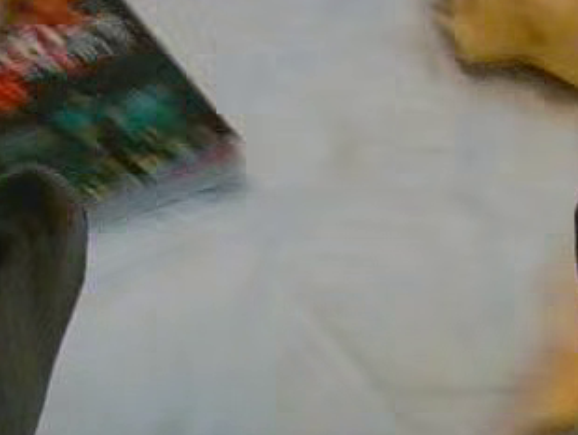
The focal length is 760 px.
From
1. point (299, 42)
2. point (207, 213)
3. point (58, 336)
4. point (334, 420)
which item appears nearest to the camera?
point (58, 336)

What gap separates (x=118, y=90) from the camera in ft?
1.20

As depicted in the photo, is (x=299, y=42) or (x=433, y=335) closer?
(x=433, y=335)

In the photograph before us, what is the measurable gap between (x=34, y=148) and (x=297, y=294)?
136 millimetres

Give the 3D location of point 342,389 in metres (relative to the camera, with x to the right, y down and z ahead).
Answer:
(0.019, 0.062, 0.285)

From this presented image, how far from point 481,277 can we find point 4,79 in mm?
243

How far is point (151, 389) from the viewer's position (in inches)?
11.19

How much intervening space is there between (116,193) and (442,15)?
0.23 metres

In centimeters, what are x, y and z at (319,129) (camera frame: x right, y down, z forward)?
(1.5, -4.3, 37.0)

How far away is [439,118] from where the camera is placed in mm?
377

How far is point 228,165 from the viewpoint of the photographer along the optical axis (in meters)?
0.34

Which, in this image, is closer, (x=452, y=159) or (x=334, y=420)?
(x=334, y=420)

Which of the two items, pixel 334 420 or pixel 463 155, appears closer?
pixel 334 420

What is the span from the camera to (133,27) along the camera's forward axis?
1.323 feet

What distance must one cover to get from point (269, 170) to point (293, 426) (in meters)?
0.12

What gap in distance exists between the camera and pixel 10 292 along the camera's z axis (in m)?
0.07

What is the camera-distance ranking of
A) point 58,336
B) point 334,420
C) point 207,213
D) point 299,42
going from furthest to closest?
point 299,42
point 207,213
point 334,420
point 58,336

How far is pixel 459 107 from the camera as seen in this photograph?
38.3 centimetres

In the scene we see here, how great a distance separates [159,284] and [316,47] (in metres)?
0.18

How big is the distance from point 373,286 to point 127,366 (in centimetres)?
9.9

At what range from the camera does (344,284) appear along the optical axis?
308 mm

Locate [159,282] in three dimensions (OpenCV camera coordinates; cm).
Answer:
(-5.2, 2.6, 30.7)

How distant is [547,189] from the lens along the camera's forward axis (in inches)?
13.53
